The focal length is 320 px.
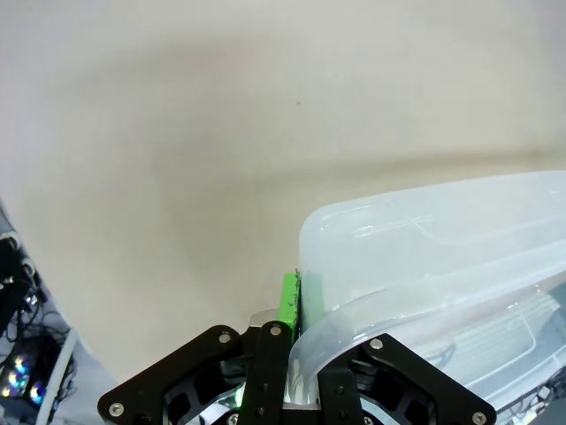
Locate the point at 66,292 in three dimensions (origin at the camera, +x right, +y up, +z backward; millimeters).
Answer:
(-190, -66, -232)

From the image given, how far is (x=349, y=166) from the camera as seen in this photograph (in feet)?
0.68

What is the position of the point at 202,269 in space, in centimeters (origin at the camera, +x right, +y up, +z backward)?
(-6.1, -3.9, -23.4)

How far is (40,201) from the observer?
0.19 m

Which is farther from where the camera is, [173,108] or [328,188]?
[328,188]

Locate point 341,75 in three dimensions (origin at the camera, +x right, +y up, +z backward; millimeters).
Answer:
(35, 85, -179)

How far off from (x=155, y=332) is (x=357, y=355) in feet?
0.73

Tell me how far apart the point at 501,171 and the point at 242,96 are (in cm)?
21.6

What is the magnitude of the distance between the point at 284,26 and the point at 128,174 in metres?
0.13

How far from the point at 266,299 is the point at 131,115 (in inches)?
6.76

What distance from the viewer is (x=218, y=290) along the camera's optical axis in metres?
0.25

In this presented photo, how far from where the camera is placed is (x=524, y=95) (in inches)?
7.61

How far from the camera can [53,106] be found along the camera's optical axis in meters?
0.16

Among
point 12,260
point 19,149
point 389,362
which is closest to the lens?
point 389,362

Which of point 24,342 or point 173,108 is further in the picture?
point 24,342

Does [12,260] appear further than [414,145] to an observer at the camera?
Yes

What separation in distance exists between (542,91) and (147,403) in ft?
1.07

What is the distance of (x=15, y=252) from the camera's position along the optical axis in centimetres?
105.6

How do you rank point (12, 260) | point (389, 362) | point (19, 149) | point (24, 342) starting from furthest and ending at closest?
point (24, 342) → point (12, 260) → point (19, 149) → point (389, 362)

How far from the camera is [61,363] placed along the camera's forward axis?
117.4cm

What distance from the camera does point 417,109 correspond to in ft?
0.63

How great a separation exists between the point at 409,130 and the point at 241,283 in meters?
0.17

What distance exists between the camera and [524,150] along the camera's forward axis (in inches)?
8.59
